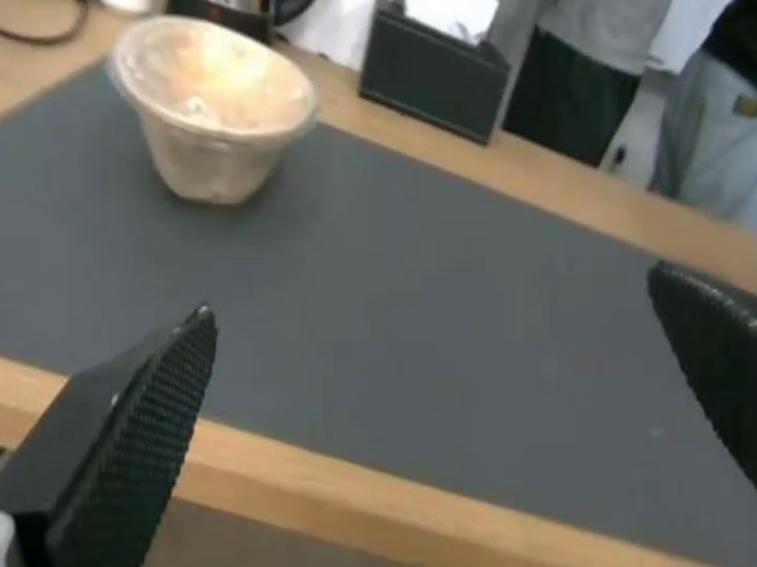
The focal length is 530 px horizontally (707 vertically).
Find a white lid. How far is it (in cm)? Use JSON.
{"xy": [200, 75], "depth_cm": 44.6}
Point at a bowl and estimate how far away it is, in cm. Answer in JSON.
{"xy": [222, 102], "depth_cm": 44.1}
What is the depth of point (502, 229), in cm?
52.0
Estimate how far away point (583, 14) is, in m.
1.330
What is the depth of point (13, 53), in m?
0.456
